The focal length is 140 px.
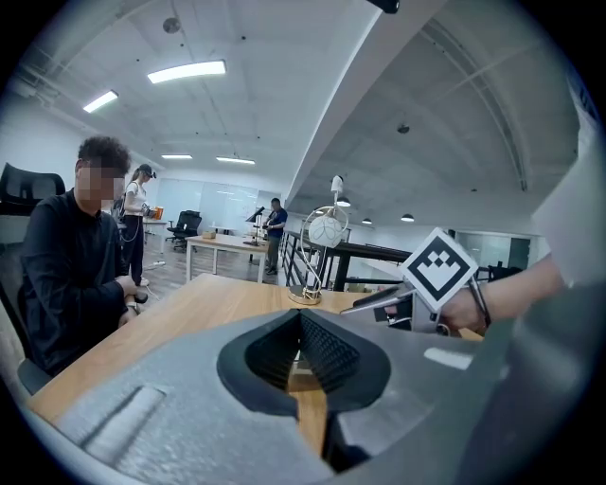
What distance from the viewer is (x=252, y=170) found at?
16.469ft

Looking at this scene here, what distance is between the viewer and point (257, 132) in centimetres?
352.0

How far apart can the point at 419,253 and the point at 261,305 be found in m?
0.501

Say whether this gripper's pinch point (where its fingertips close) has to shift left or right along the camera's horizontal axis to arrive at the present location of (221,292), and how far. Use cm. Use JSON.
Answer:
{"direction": "left", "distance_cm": 32.4}

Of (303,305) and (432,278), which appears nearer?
(432,278)

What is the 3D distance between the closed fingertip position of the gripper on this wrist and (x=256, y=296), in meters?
0.504

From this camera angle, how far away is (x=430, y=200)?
441.9 cm

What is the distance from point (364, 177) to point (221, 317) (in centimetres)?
581.0

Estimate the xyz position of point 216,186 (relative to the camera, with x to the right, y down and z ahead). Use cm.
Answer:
(-317.0, -204.6, 480.4)

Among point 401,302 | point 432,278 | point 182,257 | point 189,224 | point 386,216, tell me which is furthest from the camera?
point 386,216

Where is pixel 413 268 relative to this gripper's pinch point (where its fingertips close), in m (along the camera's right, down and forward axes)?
(0.116, -0.022, 0.023)

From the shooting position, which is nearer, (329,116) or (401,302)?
(401,302)

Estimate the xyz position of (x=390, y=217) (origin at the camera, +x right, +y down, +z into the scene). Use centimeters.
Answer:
(437.4, -110.1, 624.2)

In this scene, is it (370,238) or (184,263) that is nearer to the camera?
(184,263)

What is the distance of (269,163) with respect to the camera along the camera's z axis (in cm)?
494.2

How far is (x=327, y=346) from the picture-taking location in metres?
0.076

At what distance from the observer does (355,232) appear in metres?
8.290

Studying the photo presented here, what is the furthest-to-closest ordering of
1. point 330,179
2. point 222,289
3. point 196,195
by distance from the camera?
point 330,179, point 196,195, point 222,289

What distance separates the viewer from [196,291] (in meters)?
0.464

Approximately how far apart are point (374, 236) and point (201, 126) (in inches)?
355.75

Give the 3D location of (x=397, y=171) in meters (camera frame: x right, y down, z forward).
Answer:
(3.175, -2.236, 3.920)

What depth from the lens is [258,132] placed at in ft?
11.529

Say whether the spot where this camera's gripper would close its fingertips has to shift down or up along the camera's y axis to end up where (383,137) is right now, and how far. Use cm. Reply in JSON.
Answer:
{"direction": "up", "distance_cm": 254.9}

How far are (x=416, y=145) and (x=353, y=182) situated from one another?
9.565 ft

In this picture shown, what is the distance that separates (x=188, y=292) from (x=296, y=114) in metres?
3.885

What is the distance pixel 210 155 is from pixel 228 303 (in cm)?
623.8

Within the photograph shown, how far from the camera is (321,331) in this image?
0.273 feet
